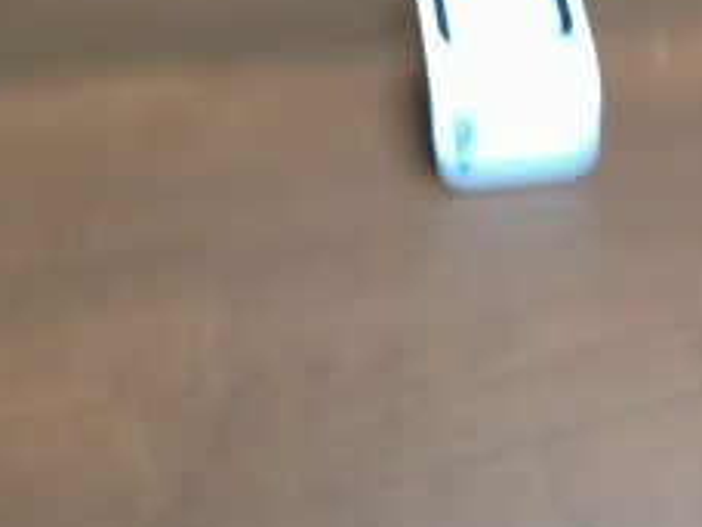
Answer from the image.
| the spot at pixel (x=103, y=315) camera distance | 49 centimetres |
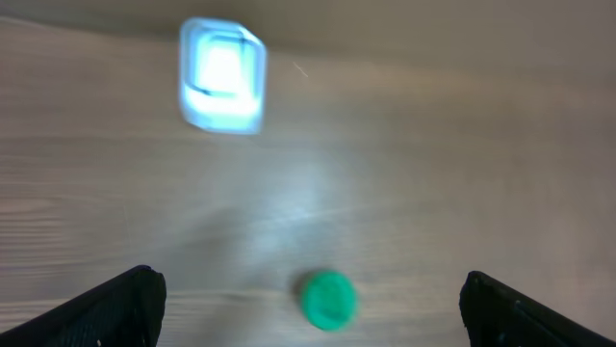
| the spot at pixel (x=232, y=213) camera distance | 44 centimetres |
